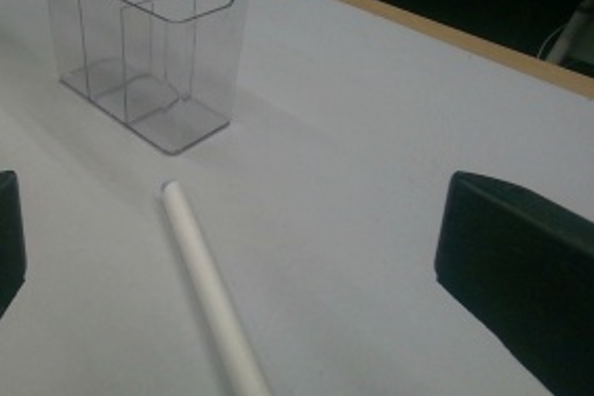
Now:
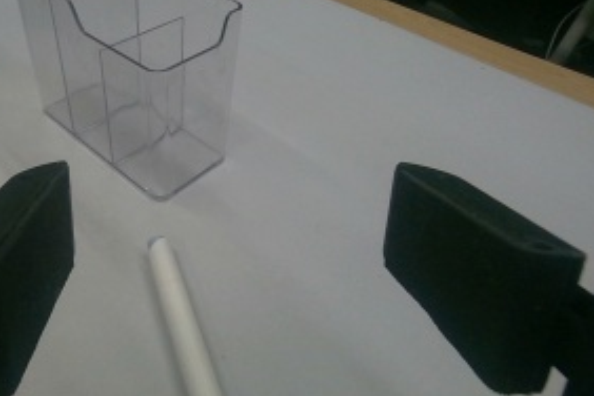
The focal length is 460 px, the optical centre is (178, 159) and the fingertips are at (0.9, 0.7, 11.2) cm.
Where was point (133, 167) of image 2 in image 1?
[146, 127]
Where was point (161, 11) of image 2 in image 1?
out of view
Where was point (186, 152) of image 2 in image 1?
[195, 116]
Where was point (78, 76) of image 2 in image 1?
[98, 45]
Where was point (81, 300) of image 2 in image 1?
[99, 233]
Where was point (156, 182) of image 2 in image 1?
[168, 139]
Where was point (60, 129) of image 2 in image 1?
[75, 96]
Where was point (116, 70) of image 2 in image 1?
[136, 28]
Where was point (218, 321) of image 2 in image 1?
[228, 254]
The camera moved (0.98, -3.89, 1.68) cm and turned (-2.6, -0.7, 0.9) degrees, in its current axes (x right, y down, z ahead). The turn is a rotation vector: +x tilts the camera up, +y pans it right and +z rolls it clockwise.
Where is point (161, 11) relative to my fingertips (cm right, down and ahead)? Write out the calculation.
In image 1: out of view, so can't triangulate
Depth ≈ 26.7 cm
Right of the camera = (x - centre x) · depth / focal length = (161 - 178) · 26.7 / 460 = -1.0 cm
Down from the camera = (y - centre y) · depth / focal length = (11 - 159) · 26.7 / 460 = -8.6 cm
Offset = (right, down, depth) - fingertips = (-1.0, -8.6, 26.7) - (0.9, 0.7, 11.2) = (-1.9, -9.3, 15.5) cm
Would closing now pinch that exact spot? no
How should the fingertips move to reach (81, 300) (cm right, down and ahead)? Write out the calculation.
In image 1: (99, 233)
Lens distortion: small
Corrected for the turn = (99, 233) rotated by (2.6, 0.7, -0.9) degrees = (106, 213)
Parallax in y = 213 - 300 = -87 px
Pixels from centre = 213 - 159 = 54 px
Depth = (focal length · move down - pixels from centre · move ahead) / parallax = (460 · (-3.89) - 54 · 1.68) / (-87) = (-1789.4 - 90.72) / (-87) = -1880.12 / (-87) = 21.6 cm
Right of the camera = (x - centre x) · depth / focal length = (81 - 178) · 21.6 / 460 = -4.6 cm
Down from the camera = (y - centre y) · depth / focal length = (300 - 159) · 21.6 / 460 = 6.6 cm
Offset = (right, down, depth) - fingertips = (-4.6, 6.6, 21.6) - (0.9, 0.7, 11.2) = (-5.5, 5.9, 10.4) cm
Would closing now pinch that exact spot? no
